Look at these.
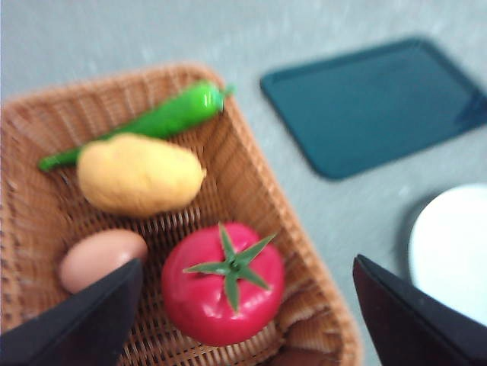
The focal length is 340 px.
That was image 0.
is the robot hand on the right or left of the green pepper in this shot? Right
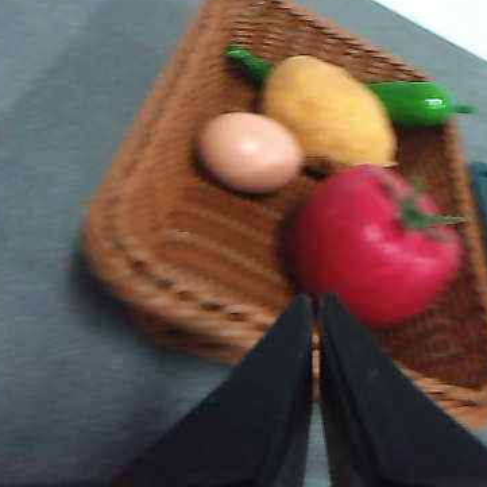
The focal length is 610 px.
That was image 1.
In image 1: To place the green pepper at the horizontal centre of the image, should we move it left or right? Left
